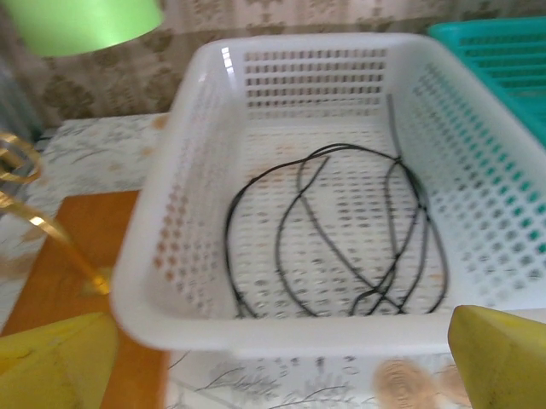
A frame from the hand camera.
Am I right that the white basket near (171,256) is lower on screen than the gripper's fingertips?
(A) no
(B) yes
A
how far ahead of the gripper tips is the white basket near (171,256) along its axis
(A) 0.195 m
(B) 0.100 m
B
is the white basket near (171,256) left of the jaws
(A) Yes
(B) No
A
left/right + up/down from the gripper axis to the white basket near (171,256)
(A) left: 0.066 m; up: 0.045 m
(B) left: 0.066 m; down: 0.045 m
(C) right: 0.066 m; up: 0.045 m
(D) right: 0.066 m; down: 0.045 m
B
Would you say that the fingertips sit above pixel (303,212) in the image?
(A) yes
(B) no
B
